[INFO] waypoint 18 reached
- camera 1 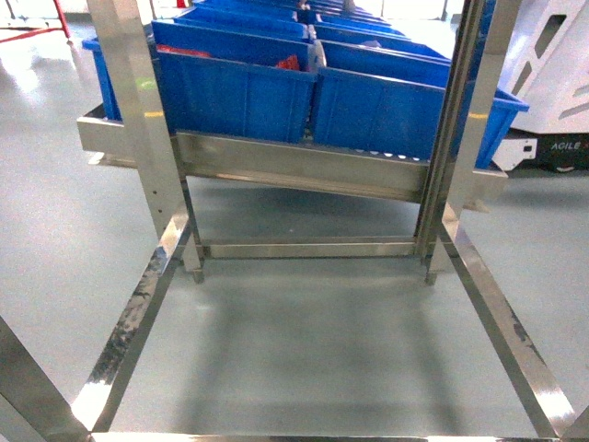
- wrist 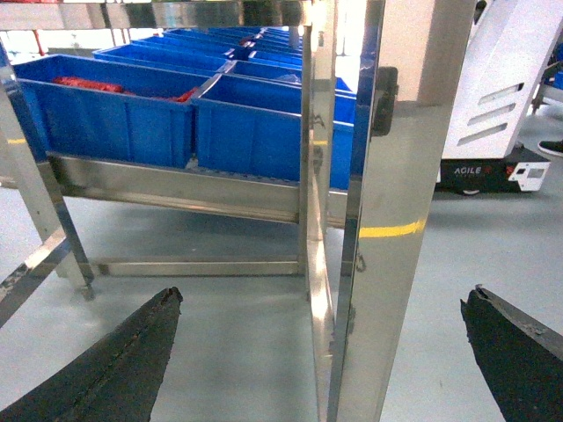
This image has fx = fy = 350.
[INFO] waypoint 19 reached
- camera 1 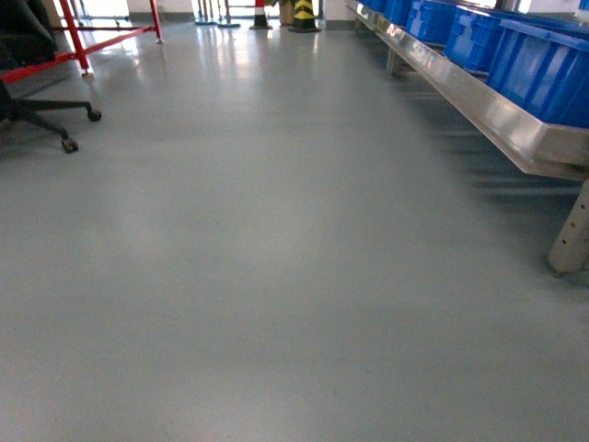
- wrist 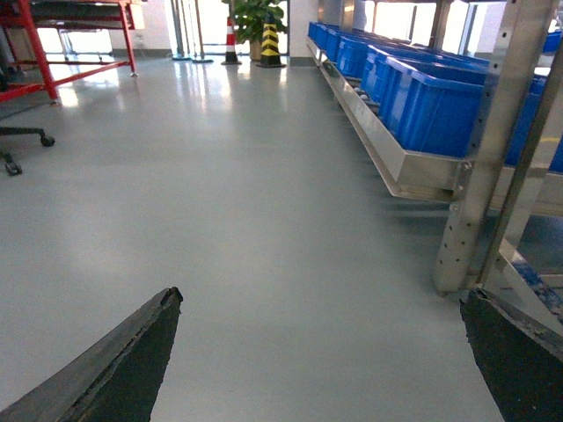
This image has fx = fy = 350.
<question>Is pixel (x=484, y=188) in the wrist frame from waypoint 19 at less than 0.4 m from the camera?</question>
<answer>nope</answer>
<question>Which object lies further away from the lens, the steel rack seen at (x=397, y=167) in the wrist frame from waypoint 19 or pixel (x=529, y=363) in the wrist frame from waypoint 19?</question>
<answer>the steel rack seen at (x=397, y=167) in the wrist frame from waypoint 19</answer>
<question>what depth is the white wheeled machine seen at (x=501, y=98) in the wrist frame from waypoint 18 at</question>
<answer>1.223 m</answer>
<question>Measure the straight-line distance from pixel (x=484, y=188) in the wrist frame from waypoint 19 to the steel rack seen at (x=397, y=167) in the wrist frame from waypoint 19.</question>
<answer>0.183 m</answer>
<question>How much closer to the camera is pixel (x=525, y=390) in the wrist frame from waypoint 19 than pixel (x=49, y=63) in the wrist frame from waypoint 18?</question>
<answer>0.925 m</answer>
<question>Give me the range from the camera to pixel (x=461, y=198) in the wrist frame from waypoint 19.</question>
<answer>0.766 m</answer>
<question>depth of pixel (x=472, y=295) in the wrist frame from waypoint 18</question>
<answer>0.097 m</answer>
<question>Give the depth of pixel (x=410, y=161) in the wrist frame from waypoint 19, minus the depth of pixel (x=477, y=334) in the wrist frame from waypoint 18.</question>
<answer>0.668 m</answer>
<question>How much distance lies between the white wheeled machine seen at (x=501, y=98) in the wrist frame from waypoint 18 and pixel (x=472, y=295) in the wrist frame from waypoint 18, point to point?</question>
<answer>1.399 m</answer>
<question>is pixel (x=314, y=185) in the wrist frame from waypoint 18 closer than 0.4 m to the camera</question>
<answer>nope</answer>
